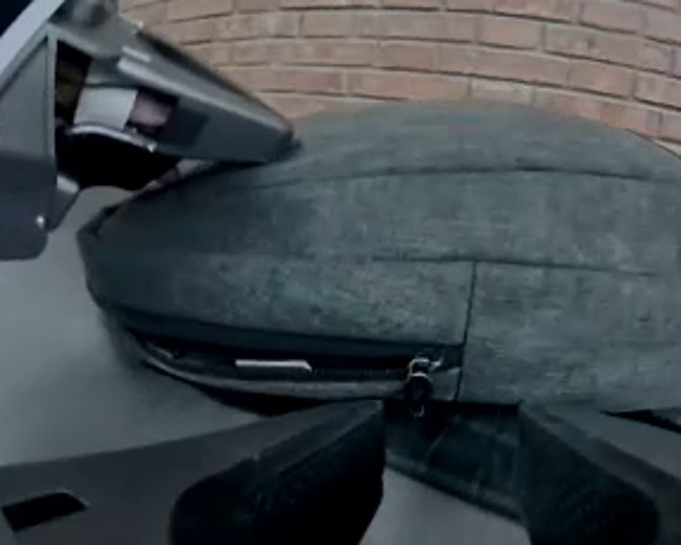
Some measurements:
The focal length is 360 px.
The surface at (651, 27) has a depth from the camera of 0.36 metres.
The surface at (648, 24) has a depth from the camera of 0.36 metres.
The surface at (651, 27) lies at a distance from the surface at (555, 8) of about 0.17 metres.
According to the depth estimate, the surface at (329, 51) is 0.65 metres from the camera.
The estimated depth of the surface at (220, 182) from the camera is 0.18 metres.
